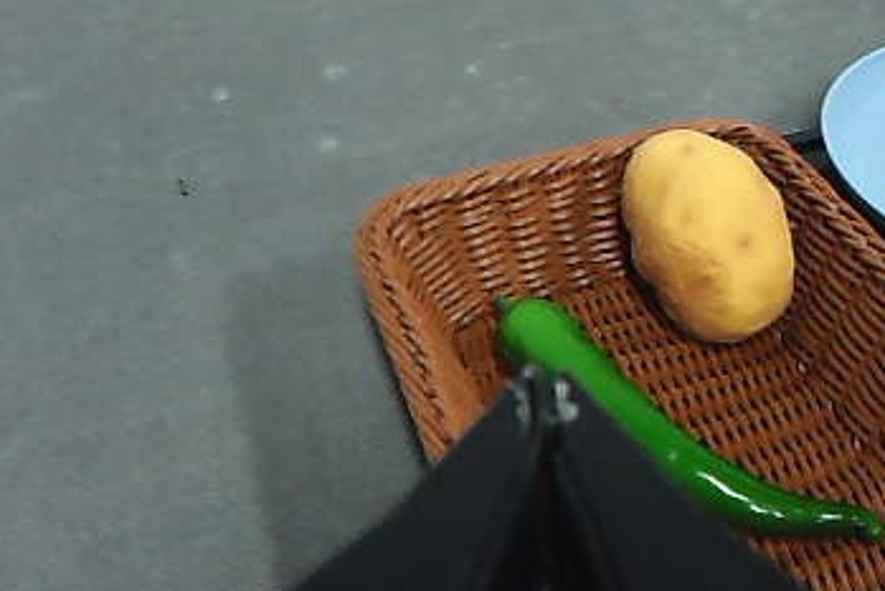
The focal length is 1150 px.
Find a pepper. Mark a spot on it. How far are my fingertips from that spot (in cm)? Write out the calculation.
Where the fingertips would meet: pixel (553, 455), depth: about 12.3 cm
Pepper: pixel (538, 336), depth: about 44.1 cm
Ahead = object depth - fingertip depth = 44.1 - 12.3 = 31.8 cm
Right of the fingertips: about -0.3 cm
Down from the fingertips: about 3.1 cm
Straight-line distance = sqrt(ahead^2 + right^2 + down^2) = sqrt(31.8^2 + (-0.3)^2 + 3.1^2) = 32.0 cm
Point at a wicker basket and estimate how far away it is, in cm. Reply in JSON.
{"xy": [865, 399], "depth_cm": 43.9}
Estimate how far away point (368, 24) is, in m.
0.71
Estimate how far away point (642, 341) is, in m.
0.48
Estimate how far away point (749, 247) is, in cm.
44.9
